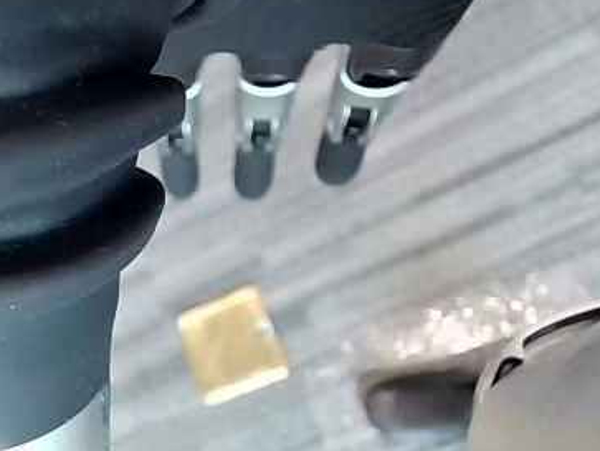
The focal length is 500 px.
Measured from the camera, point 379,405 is 60cm away.
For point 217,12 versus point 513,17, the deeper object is point 513,17.
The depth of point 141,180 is 7cm.
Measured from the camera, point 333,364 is 63cm away.
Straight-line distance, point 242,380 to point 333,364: 11cm.
